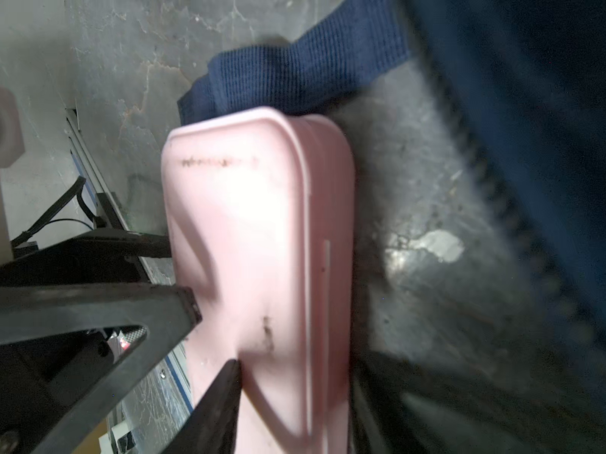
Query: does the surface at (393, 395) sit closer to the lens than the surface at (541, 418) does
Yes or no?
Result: no
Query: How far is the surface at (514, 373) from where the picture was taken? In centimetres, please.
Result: 6.3
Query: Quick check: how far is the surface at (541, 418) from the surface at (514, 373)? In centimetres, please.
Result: 1.0
